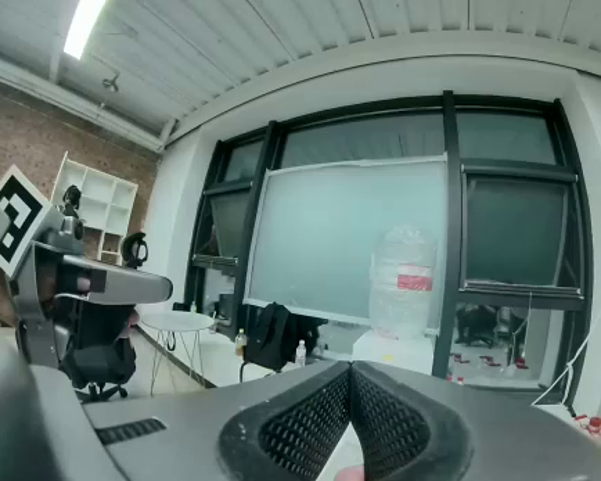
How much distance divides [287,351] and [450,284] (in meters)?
1.20

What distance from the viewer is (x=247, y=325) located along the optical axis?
1895mm

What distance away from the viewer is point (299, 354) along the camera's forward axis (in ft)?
4.49

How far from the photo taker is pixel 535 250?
80.5cm

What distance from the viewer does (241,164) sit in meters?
2.52

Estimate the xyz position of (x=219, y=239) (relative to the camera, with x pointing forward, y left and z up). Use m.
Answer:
(2.324, 0.889, 0.022)

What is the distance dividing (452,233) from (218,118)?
8.861ft

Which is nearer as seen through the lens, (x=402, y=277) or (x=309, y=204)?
(x=402, y=277)

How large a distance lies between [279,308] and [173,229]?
1616mm

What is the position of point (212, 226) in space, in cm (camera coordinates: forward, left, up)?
(244.9, 102.0, 16.7)

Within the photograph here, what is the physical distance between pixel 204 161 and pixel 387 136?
7.180ft

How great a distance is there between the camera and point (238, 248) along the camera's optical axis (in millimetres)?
2045

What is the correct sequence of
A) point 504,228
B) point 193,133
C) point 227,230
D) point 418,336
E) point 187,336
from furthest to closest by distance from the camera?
point 193,133
point 227,230
point 187,336
point 504,228
point 418,336

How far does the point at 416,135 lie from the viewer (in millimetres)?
1416

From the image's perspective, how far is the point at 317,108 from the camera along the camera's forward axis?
73.80 inches

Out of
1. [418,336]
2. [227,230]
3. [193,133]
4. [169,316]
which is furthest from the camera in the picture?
[193,133]

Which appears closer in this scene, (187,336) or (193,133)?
(187,336)

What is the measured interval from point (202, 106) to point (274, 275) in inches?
94.56

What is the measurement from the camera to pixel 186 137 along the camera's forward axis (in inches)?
109.35

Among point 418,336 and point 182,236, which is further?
point 182,236

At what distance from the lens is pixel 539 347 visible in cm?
72.0

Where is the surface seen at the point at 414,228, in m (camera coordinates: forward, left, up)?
(0.711, -0.425, 0.054)

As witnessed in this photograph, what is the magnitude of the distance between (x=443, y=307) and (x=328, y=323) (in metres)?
0.85
